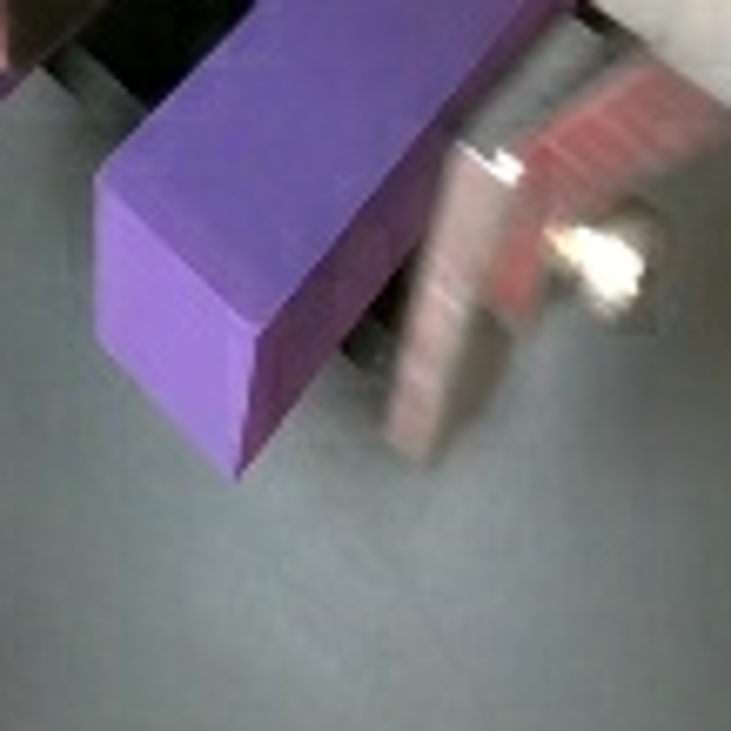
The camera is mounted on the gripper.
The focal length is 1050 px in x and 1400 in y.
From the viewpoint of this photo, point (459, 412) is 135 millimetres away.
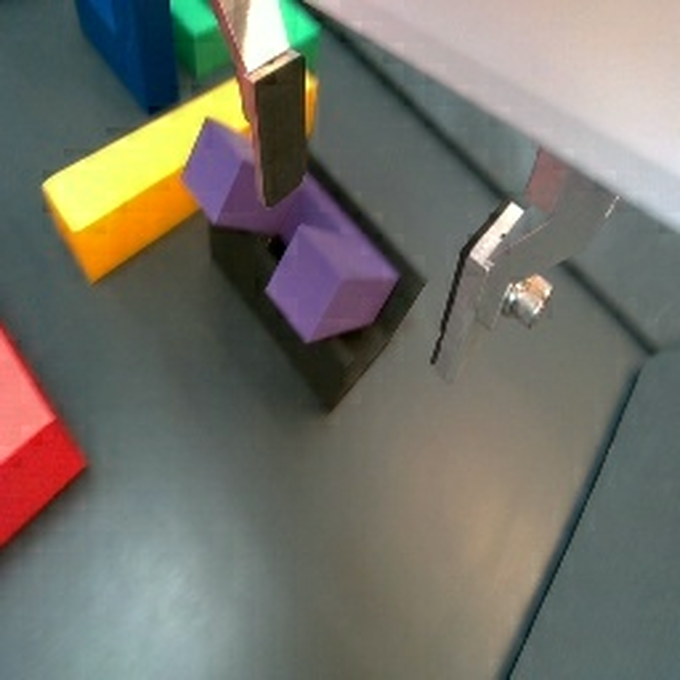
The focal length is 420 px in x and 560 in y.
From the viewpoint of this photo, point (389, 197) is 351 millimetres away.
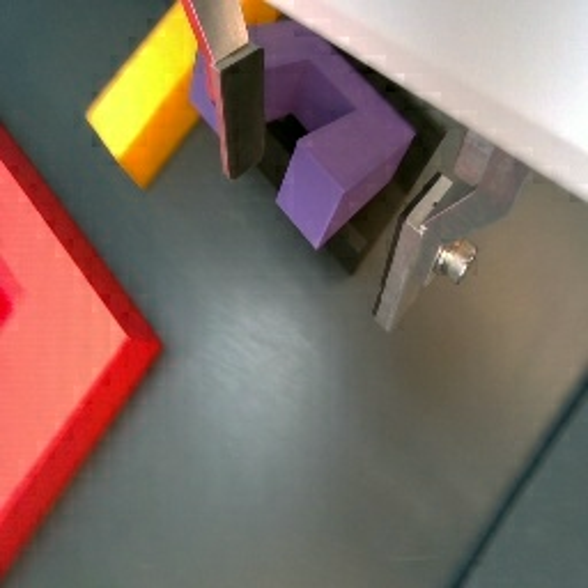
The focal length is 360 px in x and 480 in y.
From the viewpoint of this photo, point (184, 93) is 254 millimetres away.
